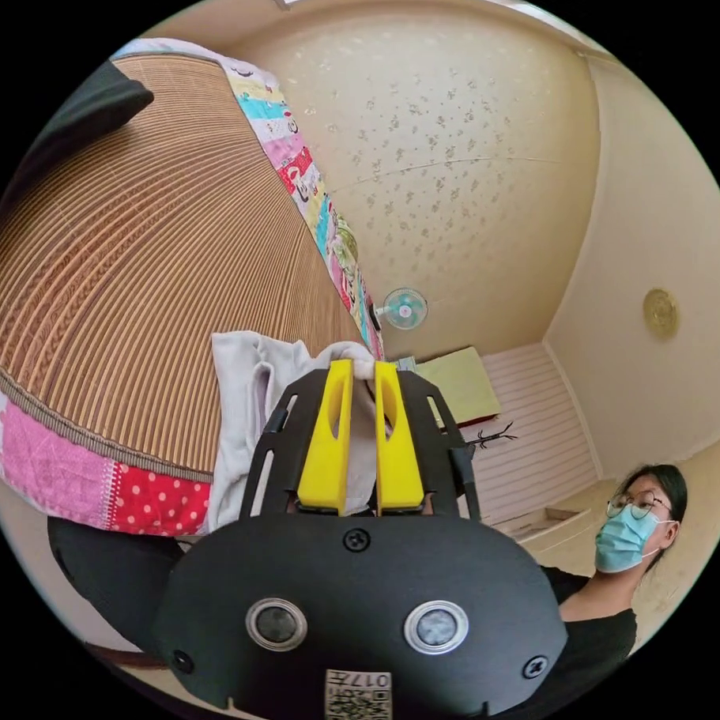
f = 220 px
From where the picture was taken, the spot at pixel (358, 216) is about 2.12 metres away.
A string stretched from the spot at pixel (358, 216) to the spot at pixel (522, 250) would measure 2.25 metres.
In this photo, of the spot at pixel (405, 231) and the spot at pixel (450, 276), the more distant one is the spot at pixel (450, 276).
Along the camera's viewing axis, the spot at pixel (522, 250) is 2.37 metres out.
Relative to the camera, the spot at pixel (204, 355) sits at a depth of 0.33 metres.
